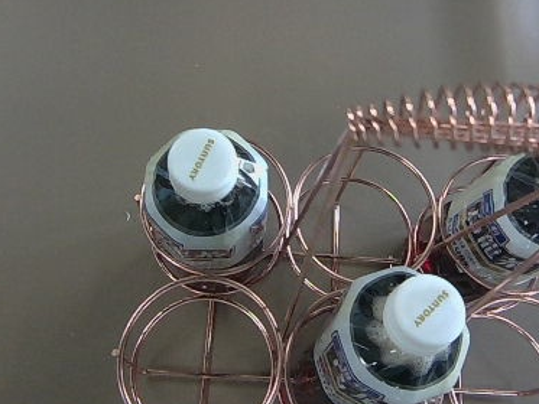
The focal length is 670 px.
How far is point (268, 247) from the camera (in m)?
0.405
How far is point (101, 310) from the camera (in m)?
0.467
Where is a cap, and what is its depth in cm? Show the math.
Position in the image: (201, 156)
Endpoints: (203, 129), (203, 204)
Apparent size = 204 - 129 = 75 px
Physical size ≈ 3.3 cm
Distance = focal length · physical size / apparent size = 670 · 3.3 / 75 = 29.5 cm
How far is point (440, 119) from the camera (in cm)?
18.7
